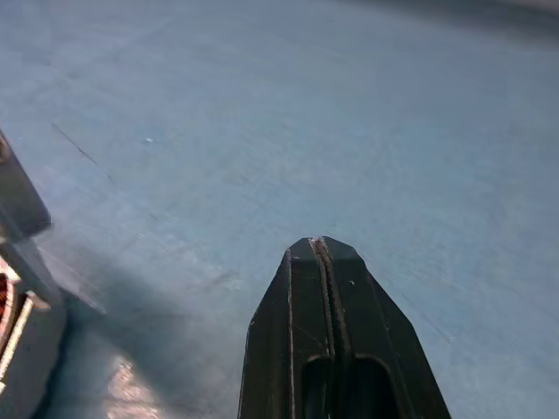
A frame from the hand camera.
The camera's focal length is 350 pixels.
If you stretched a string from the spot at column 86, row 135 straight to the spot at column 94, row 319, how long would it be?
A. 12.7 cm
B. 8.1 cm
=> A.
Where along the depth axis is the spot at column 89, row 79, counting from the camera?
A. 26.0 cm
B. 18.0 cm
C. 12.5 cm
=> A.
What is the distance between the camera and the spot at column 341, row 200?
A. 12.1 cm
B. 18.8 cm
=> B.
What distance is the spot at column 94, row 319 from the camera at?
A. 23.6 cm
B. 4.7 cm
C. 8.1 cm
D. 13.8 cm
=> D.
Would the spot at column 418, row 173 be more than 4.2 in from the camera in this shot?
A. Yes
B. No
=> A.
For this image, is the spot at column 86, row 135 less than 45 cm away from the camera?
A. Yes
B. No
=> A.
